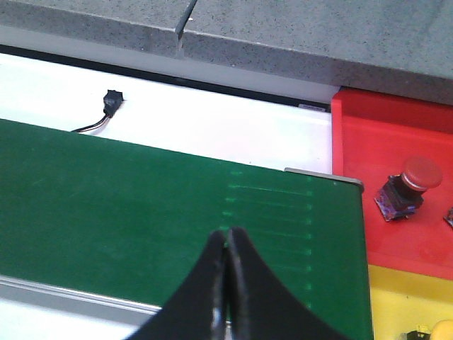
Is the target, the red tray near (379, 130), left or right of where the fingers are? Right
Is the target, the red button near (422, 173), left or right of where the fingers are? Right
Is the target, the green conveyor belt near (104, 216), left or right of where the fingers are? Left
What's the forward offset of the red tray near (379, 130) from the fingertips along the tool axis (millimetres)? 367 mm
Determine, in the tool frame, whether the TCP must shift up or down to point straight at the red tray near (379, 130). Down
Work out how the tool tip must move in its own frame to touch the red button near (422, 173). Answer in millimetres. Right by 193 mm, down by 61 mm, forward by 218 mm
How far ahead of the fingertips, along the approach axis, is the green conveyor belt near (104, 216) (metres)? 0.171 m
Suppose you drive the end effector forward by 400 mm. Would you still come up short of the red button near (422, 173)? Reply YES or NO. NO
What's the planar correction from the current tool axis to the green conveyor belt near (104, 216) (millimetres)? Left by 107 mm, down by 80 mm
